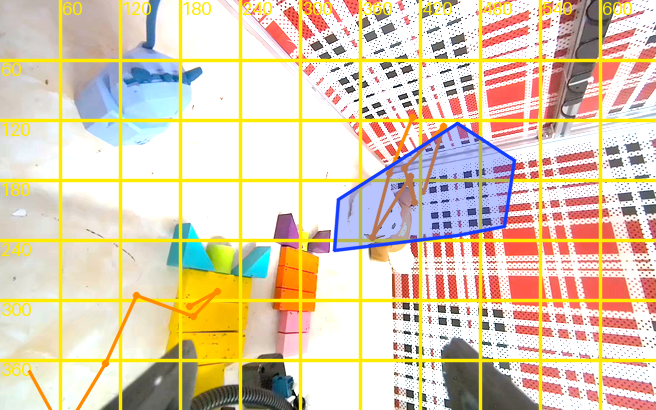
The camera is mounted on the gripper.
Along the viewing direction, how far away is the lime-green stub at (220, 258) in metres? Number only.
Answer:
0.320
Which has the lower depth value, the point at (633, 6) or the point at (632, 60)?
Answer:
point at (633, 6)
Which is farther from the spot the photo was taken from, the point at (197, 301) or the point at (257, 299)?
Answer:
point at (257, 299)
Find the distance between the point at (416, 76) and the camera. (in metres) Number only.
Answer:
0.592
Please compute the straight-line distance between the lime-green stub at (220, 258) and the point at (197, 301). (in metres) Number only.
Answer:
0.051
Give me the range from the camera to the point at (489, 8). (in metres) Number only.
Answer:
0.433
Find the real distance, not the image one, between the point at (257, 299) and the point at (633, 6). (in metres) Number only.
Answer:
0.687
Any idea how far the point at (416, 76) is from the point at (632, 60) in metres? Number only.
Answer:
0.374
